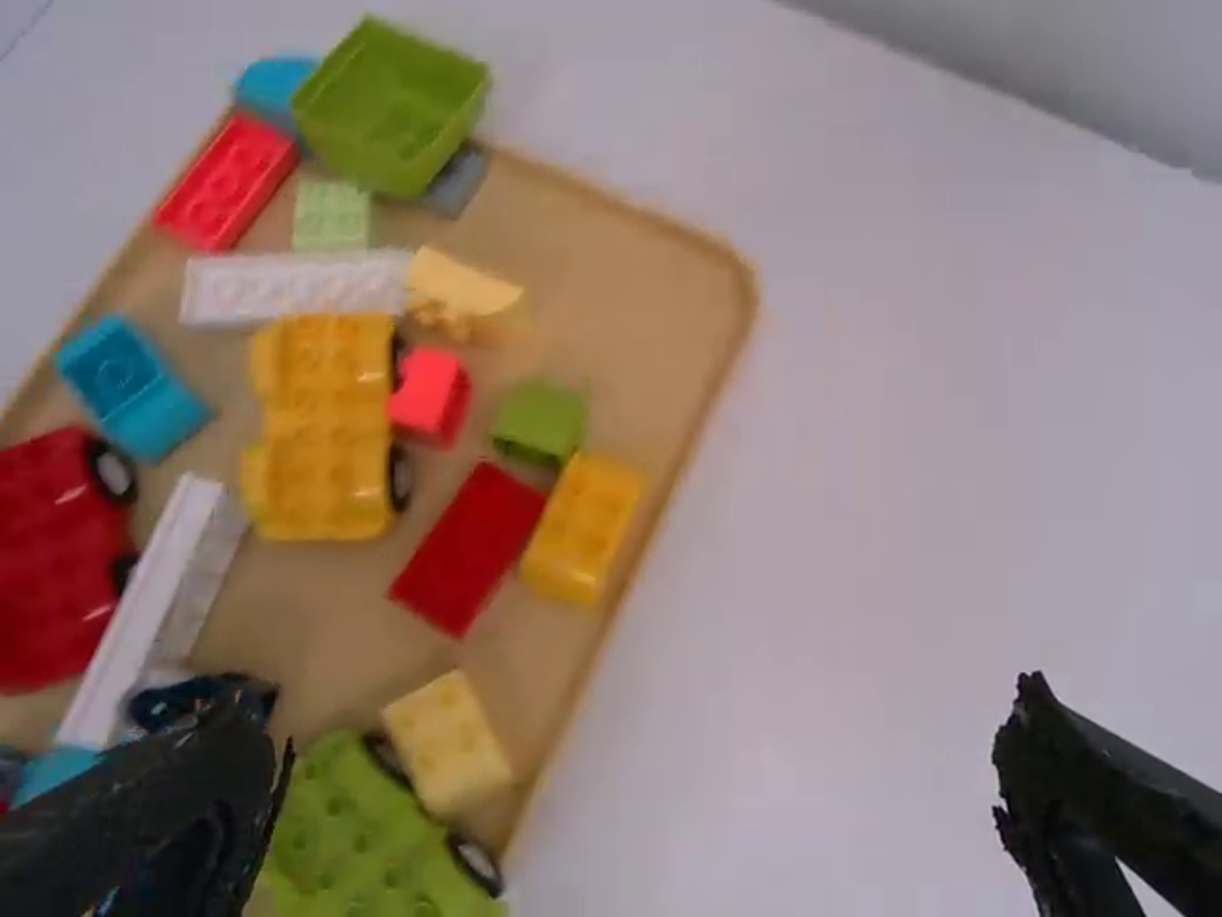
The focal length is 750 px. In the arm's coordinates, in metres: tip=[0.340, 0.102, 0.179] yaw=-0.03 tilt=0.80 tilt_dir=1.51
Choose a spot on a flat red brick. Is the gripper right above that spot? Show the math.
Flat red brick: pixel (468, 547)
Going straight down, the gripper lands at: (613, 731)
Offset right in the image ≈ -0.057 m
Offset up in the image ≈ 0.068 m
Image right, in the arm's axes = (cos(yaw), sin(yaw)) = (cos(-0.03), sin(-0.03)) = (1.000, -0.030)
Image up, in the arm's axes = (-sin(yaw), cos(yaw)) = (0.030, 1.000)
Move = offset right × image right + offset up × image up = -0.057 × (1.000, -0.030) + 0.068 × (0.030, 1.000) = (-0.055, 0.070) m
Target = tip + move = (0.340, 0.102) + (-0.055, 0.070) = (0.285, 0.172) m
Distance to move = √((-0.055)² + 0.070²) = 0.089 m
Lined up (within 0.02 m)? 0.089 ≥ 0.02, so no
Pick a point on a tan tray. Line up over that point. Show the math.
Tan tray: pixel (659, 287)
Going straight down, the gripper lands at: (613, 731)
Offset right in the image ≈ 0.020 m
Offset up in the image ≈ 0.192 m
Image right, in the arm's axes = (cos(yaw), sin(yaw)) = (cos(-0.03), sin(-0.03)) = (1.000, -0.030)
Image up, in the arm's axes = (-sin(yaw), cos(yaw)) = (0.030, 1.000)
Move = offset right × image right + offset up × image up = 0.020 × (1.000, -0.030) + 0.192 × (0.030, 1.000) = (0.026, 0.191) m
Target = tip + move = (0.340, 0.102) + (0.026, 0.191) = (0.366, 0.293) m
Distance to move = √(0.026² + 0.191²) = 0.193 m
Already lined up (within 0.02 m)? 0.193 ≥ 0.02, so no
